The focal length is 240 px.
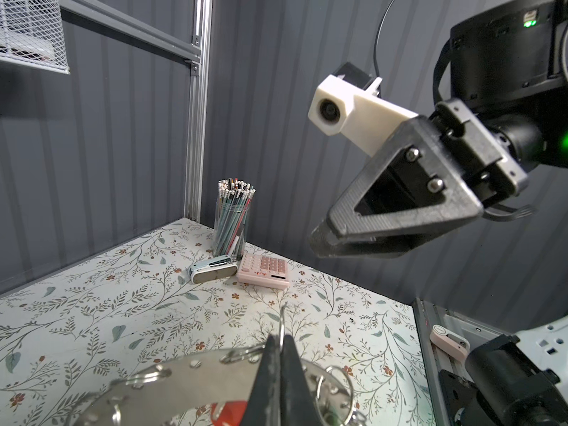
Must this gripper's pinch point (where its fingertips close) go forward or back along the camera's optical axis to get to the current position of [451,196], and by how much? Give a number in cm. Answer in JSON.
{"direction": "forward", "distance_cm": 4.1}

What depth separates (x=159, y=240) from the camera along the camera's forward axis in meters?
0.634

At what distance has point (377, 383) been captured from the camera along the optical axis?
1.310 ft

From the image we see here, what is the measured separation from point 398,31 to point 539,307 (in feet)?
2.147

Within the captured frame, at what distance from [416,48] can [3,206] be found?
0.820m

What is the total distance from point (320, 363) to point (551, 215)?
550 mm

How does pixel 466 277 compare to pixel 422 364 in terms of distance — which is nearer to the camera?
pixel 422 364

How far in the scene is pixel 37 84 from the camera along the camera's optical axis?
38.8cm

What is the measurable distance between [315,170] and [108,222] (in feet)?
1.748

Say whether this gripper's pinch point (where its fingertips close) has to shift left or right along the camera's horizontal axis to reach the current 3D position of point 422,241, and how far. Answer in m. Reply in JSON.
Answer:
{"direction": "right", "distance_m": 0.101}

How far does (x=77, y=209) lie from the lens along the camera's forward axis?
0.498 meters

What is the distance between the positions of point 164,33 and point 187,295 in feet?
1.817

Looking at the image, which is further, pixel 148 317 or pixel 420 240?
pixel 148 317

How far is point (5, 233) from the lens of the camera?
403 mm

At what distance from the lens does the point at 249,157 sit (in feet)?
2.318

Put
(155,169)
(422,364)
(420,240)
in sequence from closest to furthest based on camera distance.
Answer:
1. (420,240)
2. (422,364)
3. (155,169)

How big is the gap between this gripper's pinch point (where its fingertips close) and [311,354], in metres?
0.380

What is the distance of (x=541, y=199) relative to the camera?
0.502 metres

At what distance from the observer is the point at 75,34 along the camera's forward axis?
1.360 ft

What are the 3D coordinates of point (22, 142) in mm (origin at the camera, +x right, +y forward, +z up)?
(-438, 390, 110)

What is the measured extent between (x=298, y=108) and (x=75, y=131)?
484mm

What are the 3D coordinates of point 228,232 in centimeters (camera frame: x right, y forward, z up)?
(-13.7, 59.0, -4.6)

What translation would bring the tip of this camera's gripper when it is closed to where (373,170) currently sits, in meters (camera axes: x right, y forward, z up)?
(0.055, 0.048, 0.074)

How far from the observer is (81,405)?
0.947 feet

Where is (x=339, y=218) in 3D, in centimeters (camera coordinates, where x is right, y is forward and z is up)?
(3.1, 13.4, -0.3)

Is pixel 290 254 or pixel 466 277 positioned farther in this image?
pixel 290 254

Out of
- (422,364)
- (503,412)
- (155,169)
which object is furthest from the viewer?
(155,169)
